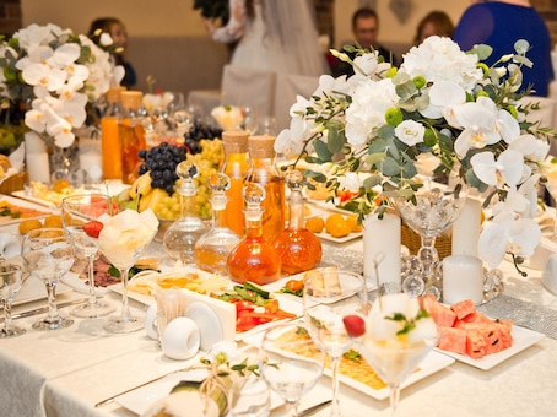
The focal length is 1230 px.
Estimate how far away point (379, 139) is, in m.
1.82
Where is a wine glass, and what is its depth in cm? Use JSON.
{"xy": [334, 339], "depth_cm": 147.8}
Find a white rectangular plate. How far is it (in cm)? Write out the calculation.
Position in the image: (416, 375)
Edges: (244, 341), (448, 366)
Size in the image = √((448 − 244)² + (366 − 341)²) = 206 px
Physical size ≈ 27.9 cm
Distance from the camera = focal length × physical size ÷ size in the image = 1230 × 27.9 ÷ 206 = 166.6 cm
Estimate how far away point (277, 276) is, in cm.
199.8
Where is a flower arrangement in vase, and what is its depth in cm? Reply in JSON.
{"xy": [434, 126], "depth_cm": 186.1}
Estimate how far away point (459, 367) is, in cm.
171.0
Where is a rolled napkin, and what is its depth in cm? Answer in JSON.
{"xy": [194, 405], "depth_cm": 148.3}
